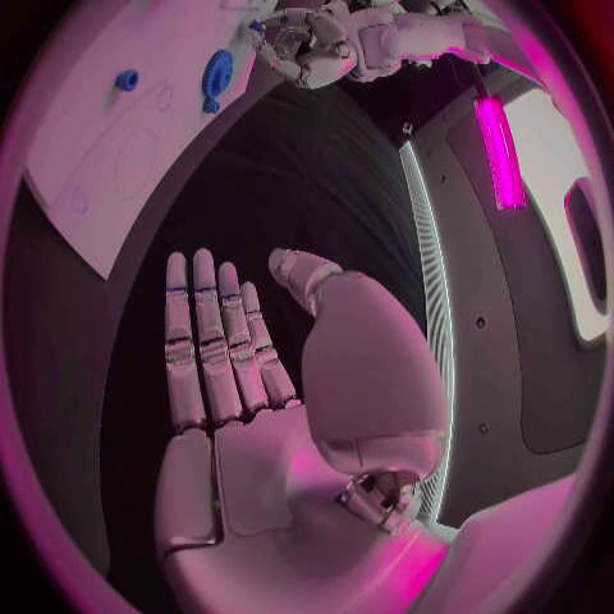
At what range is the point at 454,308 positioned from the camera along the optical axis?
4.144 ft

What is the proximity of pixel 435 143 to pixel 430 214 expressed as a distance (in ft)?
2.857

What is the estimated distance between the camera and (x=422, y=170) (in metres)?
1.726

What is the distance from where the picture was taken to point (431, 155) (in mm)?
1560

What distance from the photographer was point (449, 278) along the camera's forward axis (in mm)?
1348

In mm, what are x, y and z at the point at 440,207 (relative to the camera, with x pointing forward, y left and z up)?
(1476, -1567, 893)

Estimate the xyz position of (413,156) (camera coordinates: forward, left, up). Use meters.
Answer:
(1.873, -1.633, 1.763)

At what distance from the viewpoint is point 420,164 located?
1.765 meters

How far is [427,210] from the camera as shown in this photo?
1.651 meters

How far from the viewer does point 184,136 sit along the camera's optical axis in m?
0.158

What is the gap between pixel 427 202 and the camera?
1653 millimetres

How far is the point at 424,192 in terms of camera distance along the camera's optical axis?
171.3 centimetres

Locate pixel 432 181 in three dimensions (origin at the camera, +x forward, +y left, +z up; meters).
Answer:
(1.570, -1.614, 1.242)
